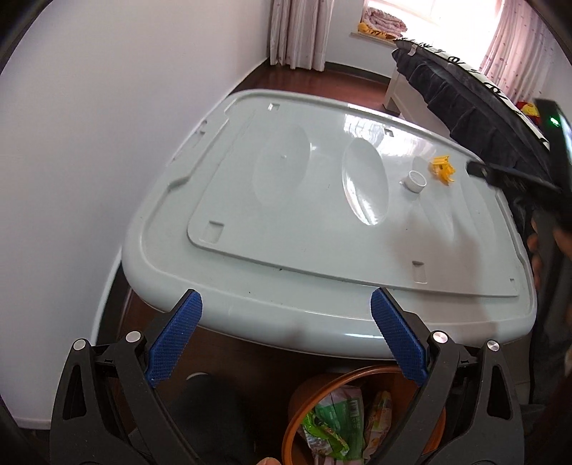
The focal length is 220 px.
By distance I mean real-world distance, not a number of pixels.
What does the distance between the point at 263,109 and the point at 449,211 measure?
36.0 cm

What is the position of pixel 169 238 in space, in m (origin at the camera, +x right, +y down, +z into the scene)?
(-0.122, 0.006, 0.206)

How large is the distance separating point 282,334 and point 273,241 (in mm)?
89

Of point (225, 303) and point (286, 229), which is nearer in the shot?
point (225, 303)

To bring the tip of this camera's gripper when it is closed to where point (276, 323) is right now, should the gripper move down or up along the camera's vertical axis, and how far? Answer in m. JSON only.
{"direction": "down", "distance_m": 0.038}

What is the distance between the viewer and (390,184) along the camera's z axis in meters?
0.281

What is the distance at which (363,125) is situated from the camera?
0.361 meters

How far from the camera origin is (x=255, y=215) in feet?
0.755

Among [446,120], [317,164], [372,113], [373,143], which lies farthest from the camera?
[446,120]

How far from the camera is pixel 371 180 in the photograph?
0.280 metres

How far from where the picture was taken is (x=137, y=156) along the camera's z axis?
463mm

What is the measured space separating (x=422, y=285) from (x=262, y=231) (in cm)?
17.9

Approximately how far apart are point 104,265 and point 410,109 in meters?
1.391

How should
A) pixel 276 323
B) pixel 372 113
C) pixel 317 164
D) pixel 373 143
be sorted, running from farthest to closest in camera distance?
pixel 372 113
pixel 373 143
pixel 317 164
pixel 276 323

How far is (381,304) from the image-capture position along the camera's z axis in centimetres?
9.4

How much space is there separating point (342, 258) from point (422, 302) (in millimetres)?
100

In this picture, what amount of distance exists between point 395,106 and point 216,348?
5.219 feet

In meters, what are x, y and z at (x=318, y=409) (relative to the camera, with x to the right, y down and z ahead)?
(0.052, 0.299, 0.284)

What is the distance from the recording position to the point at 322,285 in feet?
0.640

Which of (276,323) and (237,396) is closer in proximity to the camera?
(276,323)

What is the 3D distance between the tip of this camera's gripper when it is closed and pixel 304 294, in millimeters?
64

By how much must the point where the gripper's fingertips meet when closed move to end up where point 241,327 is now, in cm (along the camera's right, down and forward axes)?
(-3.7, 4.3, 3.7)

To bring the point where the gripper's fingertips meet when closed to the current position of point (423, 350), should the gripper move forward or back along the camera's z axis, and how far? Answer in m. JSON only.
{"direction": "back", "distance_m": 0.072}

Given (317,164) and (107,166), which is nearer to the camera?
(317,164)

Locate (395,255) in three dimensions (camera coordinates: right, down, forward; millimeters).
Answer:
(117, 25, 218)

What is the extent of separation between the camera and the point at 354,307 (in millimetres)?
185

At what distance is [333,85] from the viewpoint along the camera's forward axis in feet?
4.441
